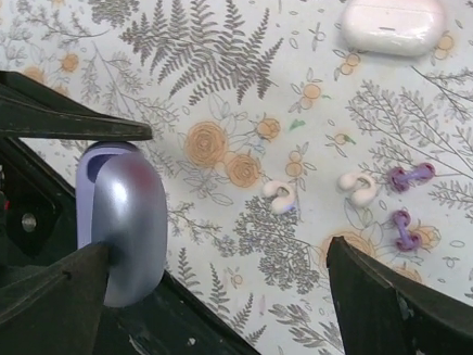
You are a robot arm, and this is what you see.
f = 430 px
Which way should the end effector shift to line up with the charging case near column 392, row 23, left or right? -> Right
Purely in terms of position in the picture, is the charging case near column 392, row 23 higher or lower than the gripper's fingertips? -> Higher
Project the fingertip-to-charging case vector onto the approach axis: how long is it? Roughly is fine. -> Approx. 19 cm
